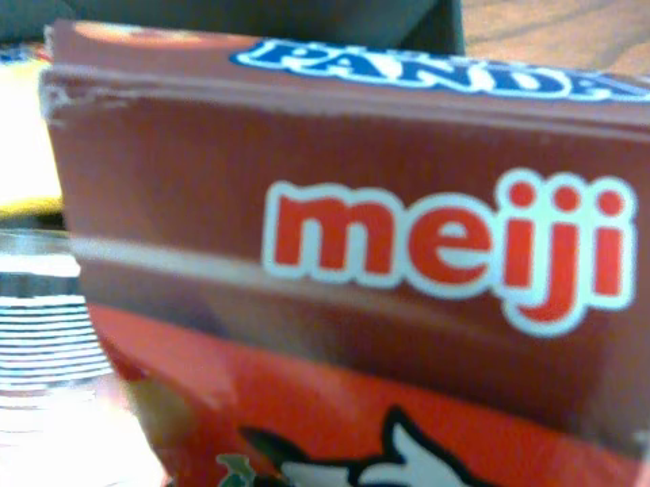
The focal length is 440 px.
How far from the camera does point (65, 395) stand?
14.1 centimetres

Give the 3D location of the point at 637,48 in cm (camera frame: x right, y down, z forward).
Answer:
(17.5, -11.0, 23.0)

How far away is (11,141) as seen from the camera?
139 mm

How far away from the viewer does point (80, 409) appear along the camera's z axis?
0.468 feet

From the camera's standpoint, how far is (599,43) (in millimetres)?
227

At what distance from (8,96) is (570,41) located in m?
0.250

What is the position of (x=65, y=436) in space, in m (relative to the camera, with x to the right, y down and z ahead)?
(-0.080, 0.060, 0.142)

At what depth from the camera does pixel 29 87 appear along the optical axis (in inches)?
5.44

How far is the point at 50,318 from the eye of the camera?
13.7cm

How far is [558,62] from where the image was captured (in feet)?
0.735

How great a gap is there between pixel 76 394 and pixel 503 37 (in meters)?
0.240

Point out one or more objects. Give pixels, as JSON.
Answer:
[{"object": "red-brown Meiji Hello Panda box", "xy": [439, 257]}]

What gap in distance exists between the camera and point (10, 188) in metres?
0.145

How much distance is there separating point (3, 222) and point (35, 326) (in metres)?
0.036
